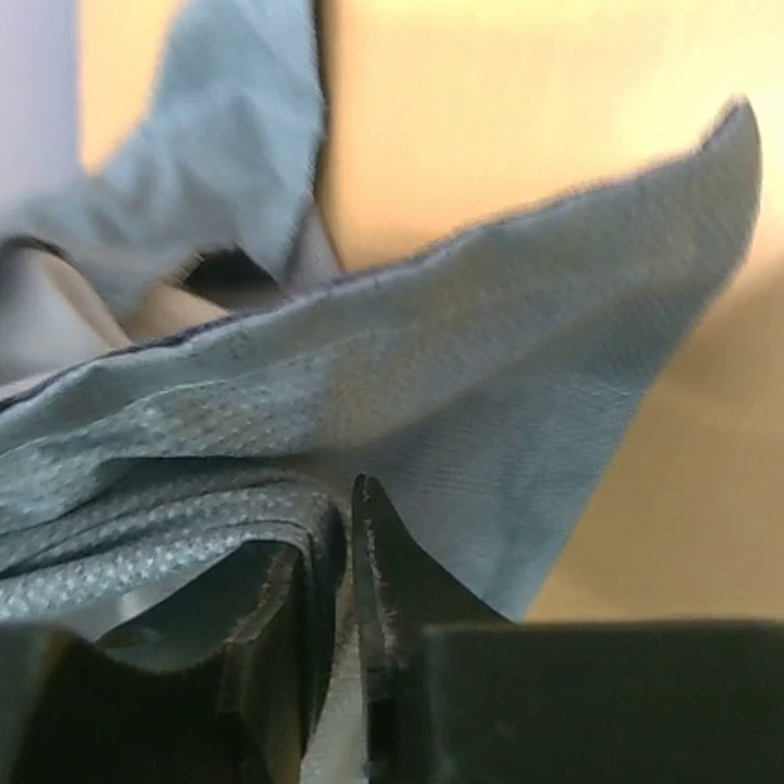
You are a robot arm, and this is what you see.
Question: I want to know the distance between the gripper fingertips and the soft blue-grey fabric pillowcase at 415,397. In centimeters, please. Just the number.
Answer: 2.8

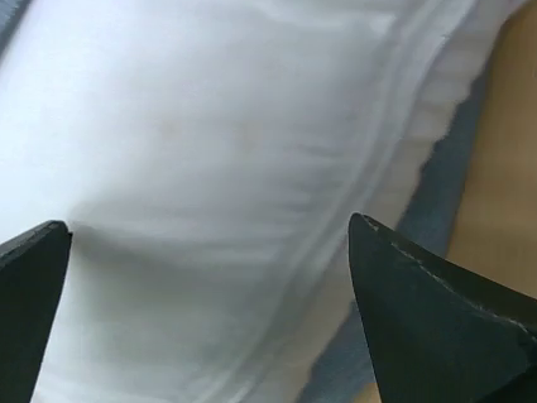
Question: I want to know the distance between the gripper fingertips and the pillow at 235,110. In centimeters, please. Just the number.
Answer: 3.7

